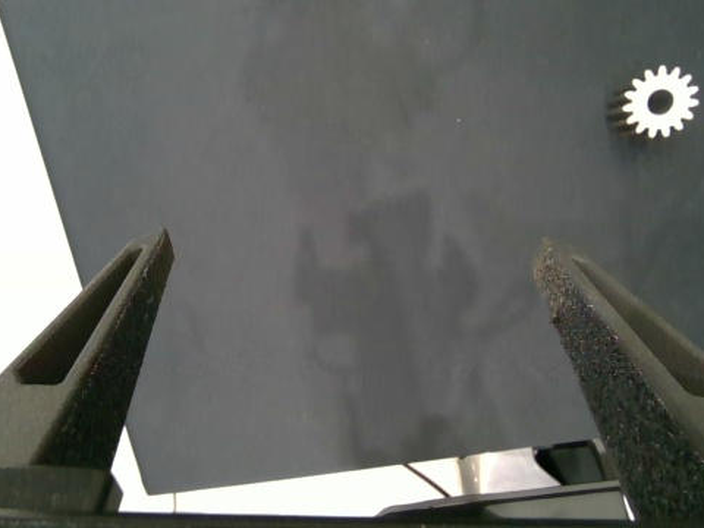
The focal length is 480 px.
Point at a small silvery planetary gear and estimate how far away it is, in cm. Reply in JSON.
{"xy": [651, 109], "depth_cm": 30.1}
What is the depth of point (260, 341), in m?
0.38
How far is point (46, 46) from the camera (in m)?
0.37
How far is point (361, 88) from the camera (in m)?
0.34
